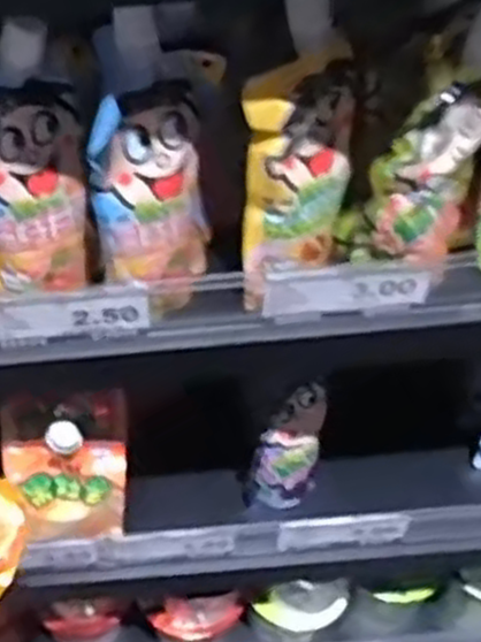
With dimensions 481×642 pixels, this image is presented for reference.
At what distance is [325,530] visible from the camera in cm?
70.7

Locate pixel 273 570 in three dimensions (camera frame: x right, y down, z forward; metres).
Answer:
(0.027, 0.210, 0.745)

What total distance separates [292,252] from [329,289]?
1.16 inches

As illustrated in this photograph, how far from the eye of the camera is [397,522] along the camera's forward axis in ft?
2.341

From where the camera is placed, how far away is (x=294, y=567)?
75.4 centimetres

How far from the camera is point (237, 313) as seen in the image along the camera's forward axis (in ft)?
1.697

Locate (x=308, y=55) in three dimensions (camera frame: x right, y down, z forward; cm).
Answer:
(3.0, -12.0, 42.7)

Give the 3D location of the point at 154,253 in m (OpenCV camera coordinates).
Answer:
(-0.046, -0.035, 0.476)

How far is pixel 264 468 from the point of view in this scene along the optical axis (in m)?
0.703

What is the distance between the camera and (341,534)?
0.712 meters

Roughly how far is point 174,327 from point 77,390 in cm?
18.0

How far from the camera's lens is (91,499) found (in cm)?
62.4

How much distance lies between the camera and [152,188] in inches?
17.85

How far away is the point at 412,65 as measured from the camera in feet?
1.627

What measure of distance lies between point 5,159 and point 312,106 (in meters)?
0.149

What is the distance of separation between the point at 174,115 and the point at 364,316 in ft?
0.560
